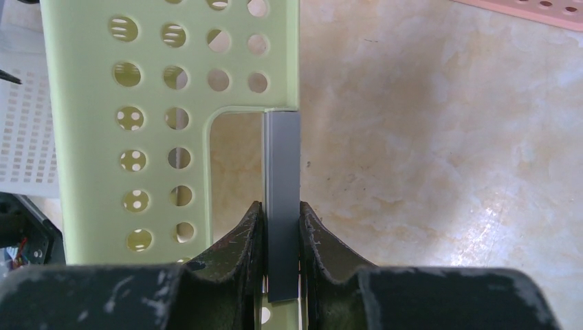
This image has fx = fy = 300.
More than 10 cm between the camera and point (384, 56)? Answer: Yes
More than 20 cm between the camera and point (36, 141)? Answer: Yes
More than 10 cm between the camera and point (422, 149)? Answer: Yes
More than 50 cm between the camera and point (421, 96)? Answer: No
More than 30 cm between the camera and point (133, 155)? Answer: No
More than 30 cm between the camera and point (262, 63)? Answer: No
